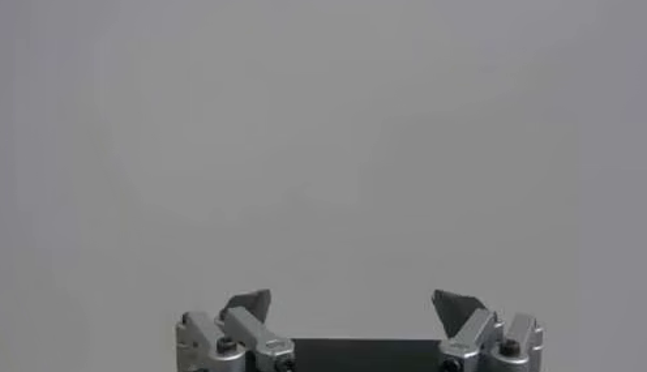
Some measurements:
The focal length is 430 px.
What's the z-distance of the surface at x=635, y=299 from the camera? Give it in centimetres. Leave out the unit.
38.1
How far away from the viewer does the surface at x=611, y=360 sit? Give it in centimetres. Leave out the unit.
38.6
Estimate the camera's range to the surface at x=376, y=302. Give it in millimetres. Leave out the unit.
472
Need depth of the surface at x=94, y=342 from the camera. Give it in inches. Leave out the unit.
24.5
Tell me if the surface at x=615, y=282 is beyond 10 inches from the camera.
yes
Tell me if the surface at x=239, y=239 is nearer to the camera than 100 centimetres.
yes
